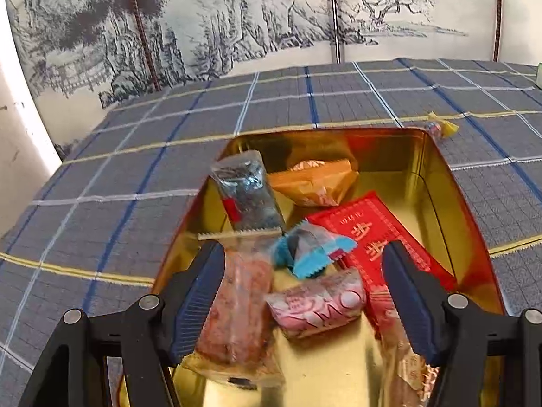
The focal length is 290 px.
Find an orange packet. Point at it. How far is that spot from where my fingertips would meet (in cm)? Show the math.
Where the fingertips would meet: at (303, 245), depth ≈ 13.1 cm
Orange packet: at (315, 183), depth ≈ 22.2 cm
Ahead = object depth − fingertip depth = 22.2 − 13.1 = 9.1 cm
Right of the fingertips ≈ 0.9 cm
Down from the fingertips ≈ -2.5 cm
Straight-line distance = √(ahead² + right² + down²) = √(9.1² + 0.9² + (-2.5)²) = 9.5 cm
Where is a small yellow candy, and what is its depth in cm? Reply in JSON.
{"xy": [441, 128], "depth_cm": 29.3}
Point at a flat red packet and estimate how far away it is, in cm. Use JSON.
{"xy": [376, 236], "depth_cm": 19.0}
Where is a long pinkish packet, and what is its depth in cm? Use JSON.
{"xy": [237, 319], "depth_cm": 14.1}
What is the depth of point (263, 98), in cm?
45.8
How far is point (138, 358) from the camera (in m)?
0.046
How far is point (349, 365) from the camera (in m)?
0.133
